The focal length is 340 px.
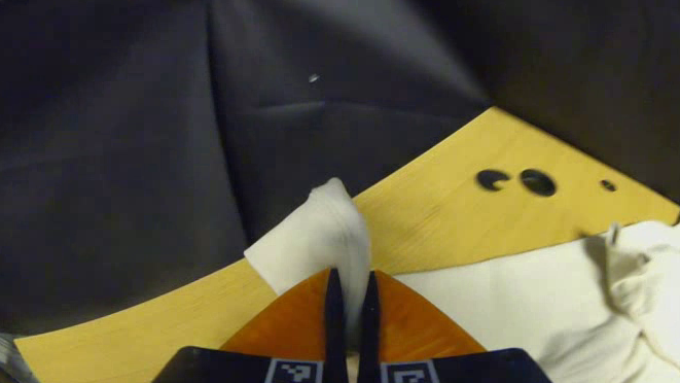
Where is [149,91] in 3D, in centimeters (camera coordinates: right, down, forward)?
(-31.3, -16.8, 44.8)

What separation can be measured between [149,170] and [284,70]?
31.6 cm

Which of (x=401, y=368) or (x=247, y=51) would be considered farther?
(x=247, y=51)

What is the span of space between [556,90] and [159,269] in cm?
82.0

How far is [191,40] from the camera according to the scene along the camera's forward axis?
1.427 feet

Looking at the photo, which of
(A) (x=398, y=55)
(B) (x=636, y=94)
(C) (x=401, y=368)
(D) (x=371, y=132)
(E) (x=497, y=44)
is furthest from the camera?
(D) (x=371, y=132)

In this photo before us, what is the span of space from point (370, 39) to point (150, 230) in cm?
57.6

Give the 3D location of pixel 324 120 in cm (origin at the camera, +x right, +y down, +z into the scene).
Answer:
(-2.8, -14.1, 57.1)

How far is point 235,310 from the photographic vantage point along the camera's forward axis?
0.25 metres

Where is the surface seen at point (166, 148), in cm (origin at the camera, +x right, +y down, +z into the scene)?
(-30.6, -7.2, 51.9)

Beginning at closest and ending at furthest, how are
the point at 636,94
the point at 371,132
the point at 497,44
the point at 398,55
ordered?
the point at 636,94, the point at 497,44, the point at 398,55, the point at 371,132

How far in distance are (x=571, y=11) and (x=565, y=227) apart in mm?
284

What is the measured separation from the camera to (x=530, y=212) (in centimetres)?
32.9

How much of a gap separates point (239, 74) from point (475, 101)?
0.40m

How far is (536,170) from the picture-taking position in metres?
0.38

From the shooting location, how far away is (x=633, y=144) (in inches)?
12.40

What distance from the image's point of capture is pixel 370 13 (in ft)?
1.42

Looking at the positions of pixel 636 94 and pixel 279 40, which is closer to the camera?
pixel 636 94

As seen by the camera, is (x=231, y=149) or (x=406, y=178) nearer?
(x=406, y=178)

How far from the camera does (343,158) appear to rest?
614 millimetres

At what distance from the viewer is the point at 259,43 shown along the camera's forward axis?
47.2 centimetres

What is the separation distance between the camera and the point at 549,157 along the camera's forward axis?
0.40 meters

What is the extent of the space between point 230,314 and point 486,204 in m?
0.29
